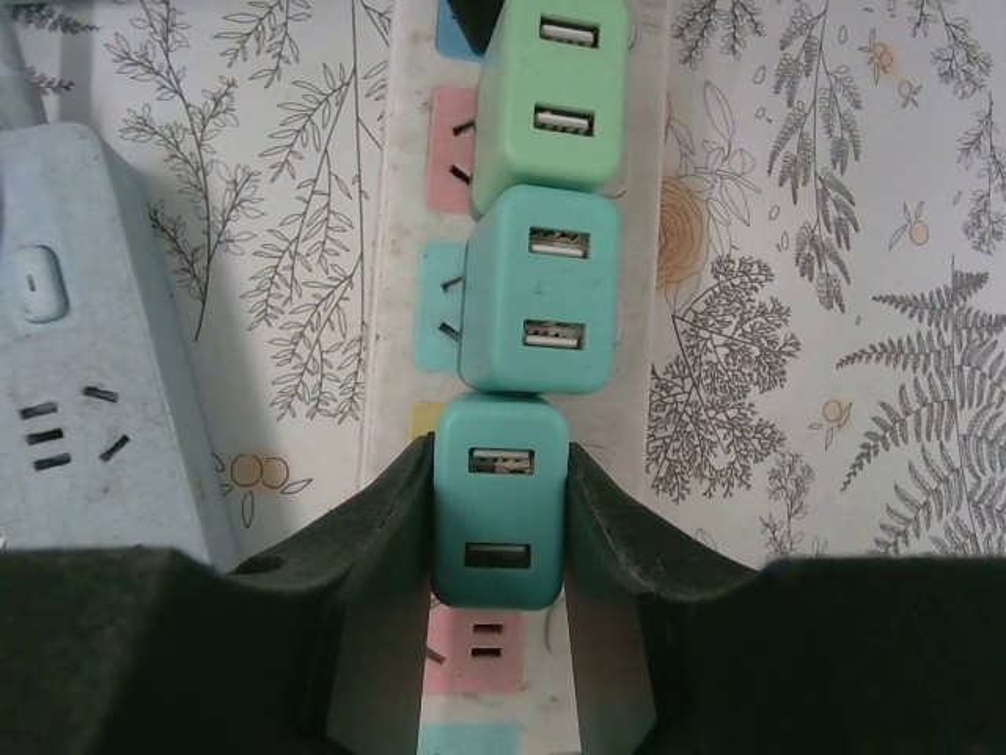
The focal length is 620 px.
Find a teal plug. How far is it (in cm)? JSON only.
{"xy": [500, 449], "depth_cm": 12.0}
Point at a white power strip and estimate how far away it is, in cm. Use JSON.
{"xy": [106, 463], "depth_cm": 14.9}
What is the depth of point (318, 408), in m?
0.185
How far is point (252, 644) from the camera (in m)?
0.049
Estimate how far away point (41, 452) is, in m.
0.147
